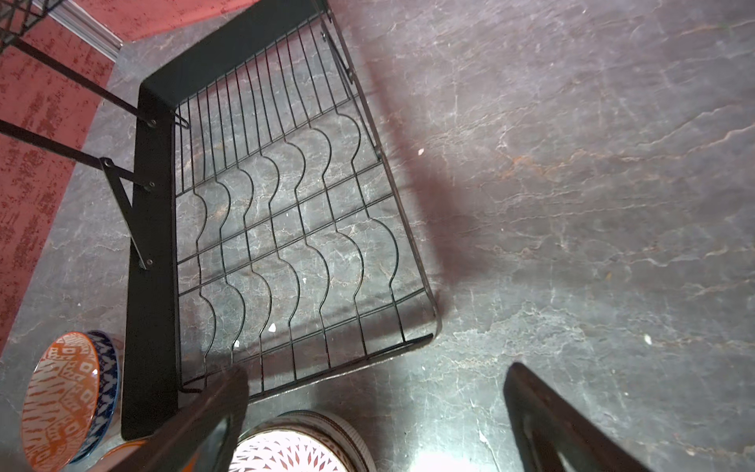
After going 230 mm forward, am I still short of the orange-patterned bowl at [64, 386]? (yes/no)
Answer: No.
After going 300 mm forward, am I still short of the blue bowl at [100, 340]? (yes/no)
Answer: No.
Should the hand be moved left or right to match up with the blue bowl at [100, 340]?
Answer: Left.
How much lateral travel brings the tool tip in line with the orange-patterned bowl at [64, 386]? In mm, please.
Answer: 346 mm to the left.
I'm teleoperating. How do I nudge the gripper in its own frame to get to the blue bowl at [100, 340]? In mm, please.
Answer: 280 mm to the left, 133 mm down, 139 mm forward.
